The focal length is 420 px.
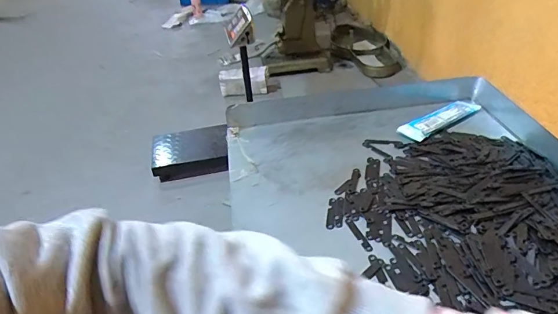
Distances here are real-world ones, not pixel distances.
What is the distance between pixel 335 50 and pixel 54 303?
8.996 ft

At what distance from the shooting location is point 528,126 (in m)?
0.57

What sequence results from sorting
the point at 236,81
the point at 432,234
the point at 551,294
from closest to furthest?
the point at 551,294
the point at 432,234
the point at 236,81

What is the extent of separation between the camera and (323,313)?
0.26m

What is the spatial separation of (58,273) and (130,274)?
0.04 metres

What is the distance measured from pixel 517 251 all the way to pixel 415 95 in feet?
1.12

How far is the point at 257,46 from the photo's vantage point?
2.68 m

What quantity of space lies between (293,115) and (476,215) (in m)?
0.30

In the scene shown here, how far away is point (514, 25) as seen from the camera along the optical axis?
5.423ft

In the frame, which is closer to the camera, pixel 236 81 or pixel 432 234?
pixel 432 234

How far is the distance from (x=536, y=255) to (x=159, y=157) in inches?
65.79

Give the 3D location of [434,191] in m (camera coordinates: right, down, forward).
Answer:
(0.179, 0.040, 0.484)

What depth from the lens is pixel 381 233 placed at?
0.44 meters

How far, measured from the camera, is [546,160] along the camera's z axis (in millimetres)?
520

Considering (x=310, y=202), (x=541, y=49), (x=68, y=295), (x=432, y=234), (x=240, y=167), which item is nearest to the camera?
(x=68, y=295)

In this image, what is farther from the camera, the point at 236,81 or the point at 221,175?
the point at 236,81

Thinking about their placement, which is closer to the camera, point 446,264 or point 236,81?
point 446,264

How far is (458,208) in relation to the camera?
456 mm

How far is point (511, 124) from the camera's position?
1.919ft

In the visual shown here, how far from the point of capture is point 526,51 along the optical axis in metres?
1.59

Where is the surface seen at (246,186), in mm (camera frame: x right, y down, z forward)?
(-41, 37, 525)

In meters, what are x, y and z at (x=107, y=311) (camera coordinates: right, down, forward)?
(-0.111, 0.101, 0.273)

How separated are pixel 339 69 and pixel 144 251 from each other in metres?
2.60
